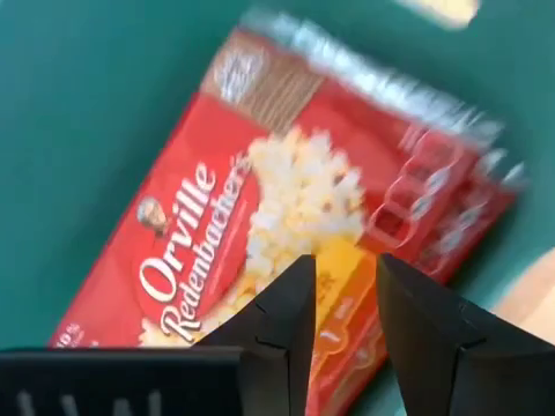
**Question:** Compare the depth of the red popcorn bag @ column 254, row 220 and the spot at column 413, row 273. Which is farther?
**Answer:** red popcorn bag @ column 254, row 220

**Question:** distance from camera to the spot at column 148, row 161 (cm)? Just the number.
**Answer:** 20.5

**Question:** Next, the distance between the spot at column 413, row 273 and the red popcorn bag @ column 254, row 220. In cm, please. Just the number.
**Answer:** 7.0

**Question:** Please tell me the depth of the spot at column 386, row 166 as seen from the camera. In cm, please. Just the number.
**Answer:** 13.1

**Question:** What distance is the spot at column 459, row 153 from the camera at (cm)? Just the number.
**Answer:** 12.6

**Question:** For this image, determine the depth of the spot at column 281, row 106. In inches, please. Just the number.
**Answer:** 5.6

